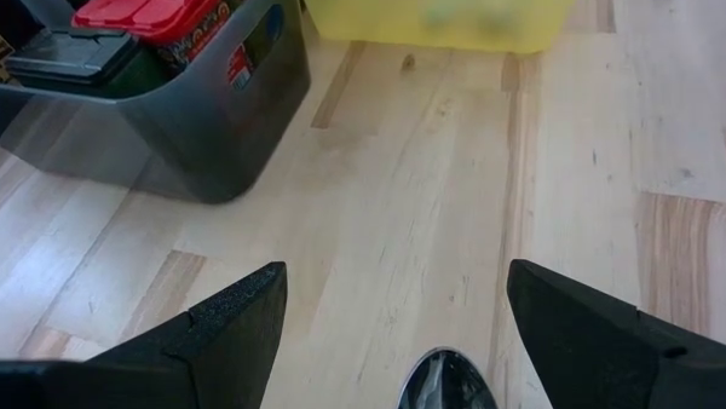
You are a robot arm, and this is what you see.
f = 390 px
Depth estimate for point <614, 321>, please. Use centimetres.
approx. 6.9 cm
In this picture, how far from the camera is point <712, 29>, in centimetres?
approx. 24.2 cm
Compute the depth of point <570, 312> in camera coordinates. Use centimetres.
approx. 7.9 cm
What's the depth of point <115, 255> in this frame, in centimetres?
approx. 20.7 cm
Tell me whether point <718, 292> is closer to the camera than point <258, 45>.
yes
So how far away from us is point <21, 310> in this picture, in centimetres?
approx. 19.5 cm
